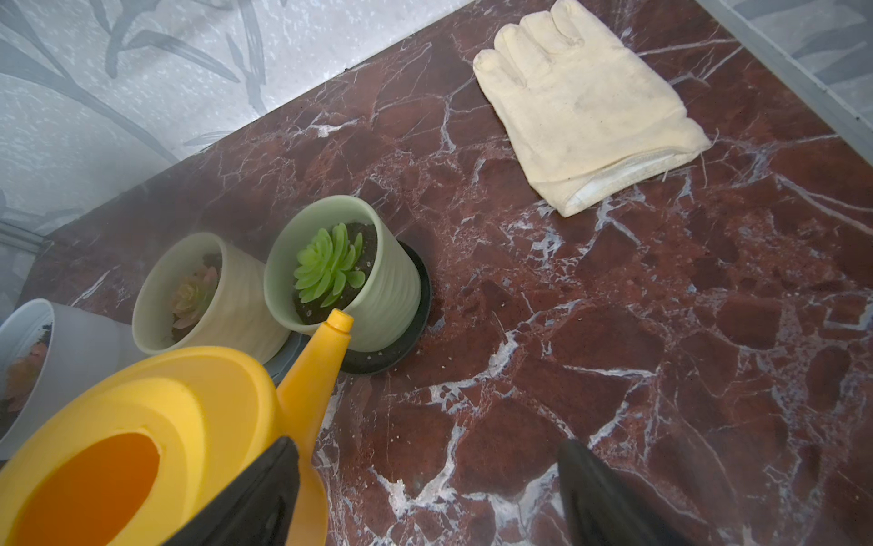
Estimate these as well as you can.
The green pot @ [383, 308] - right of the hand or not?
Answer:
No
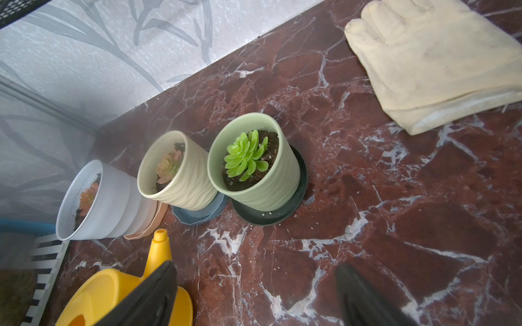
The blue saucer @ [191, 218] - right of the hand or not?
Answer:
No
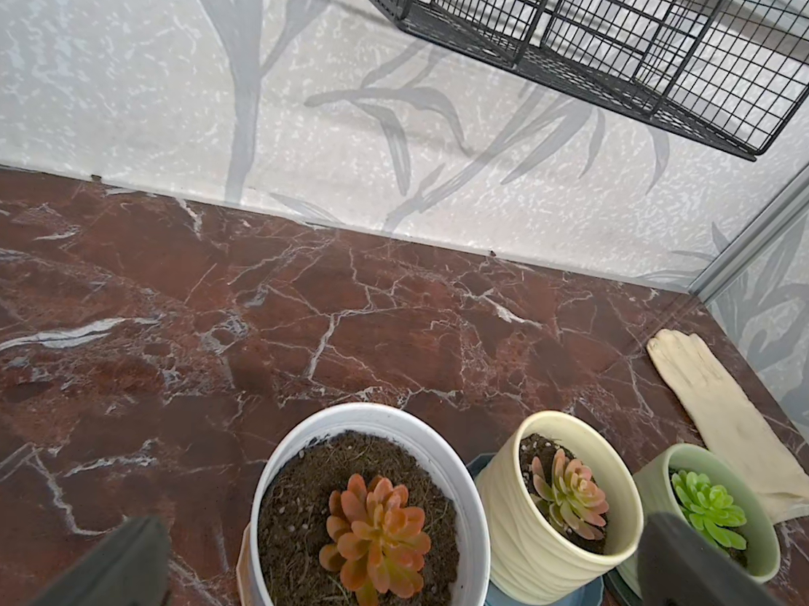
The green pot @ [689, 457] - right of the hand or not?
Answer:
Yes
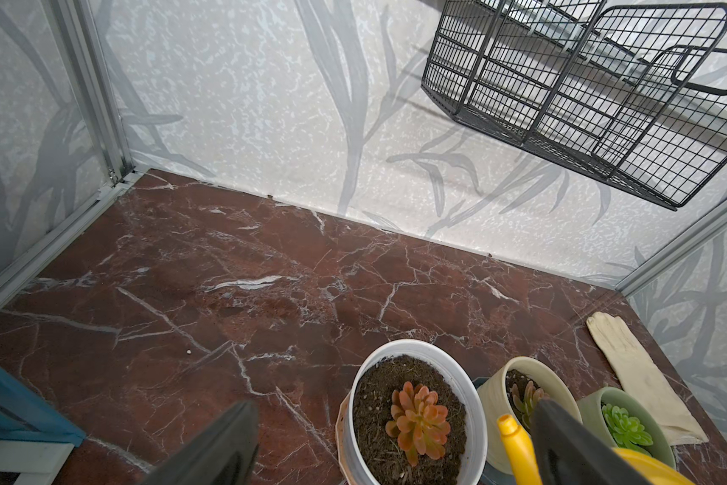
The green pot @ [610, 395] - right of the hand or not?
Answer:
Yes
